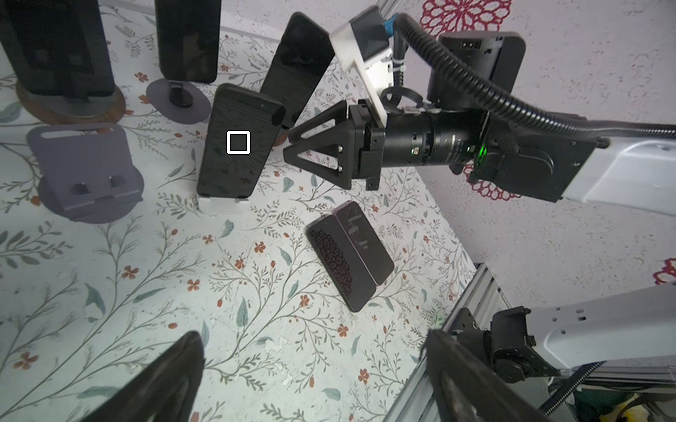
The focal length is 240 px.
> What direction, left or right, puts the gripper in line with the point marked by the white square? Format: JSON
{"result": "left"}
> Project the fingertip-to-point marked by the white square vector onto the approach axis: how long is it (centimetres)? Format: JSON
{"result_cm": 20.5}
